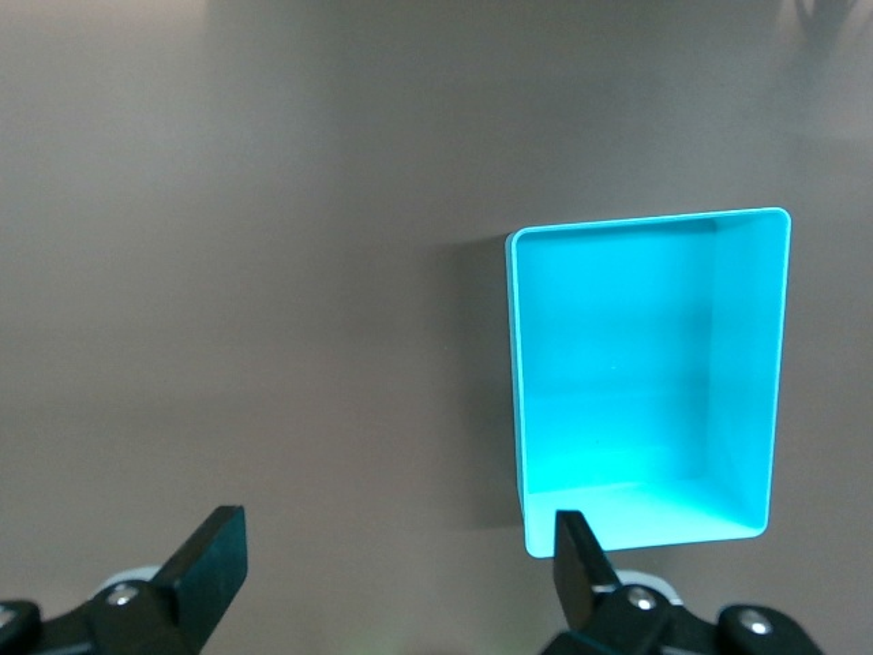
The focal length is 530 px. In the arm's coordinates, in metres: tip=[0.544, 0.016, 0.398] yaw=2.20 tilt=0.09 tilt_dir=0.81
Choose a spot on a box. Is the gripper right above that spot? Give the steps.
Box: pixel (647, 319)
Spot straight below the gripper: (418, 316)
Error right in the image ≈ 0.230 m
Error up in the image ≈ -0.009 m
Image right, in the arm's axes = (cos(yaw), sin(yaw)) = (cos(2.20), sin(2.20)) = (-0.589, 0.808)
Image up, in the arm's axes = (-sin(yaw), cos(yaw)) = (-0.808, -0.589)
Move = error right × image right + error up × image up = 0.230 × (-0.589, 0.808) + (-0.009) × (-0.808, -0.589) = (-0.128, 0.191) m
Goal = tip + move = (0.544, 0.016) + (-0.128, 0.191) = (0.416, 0.207) m
Length of the move = √((-0.128)² + 0.191²) = 0.230 m
Lined up (within 0.02 m)? 0.230 ≥ 0.02, so no
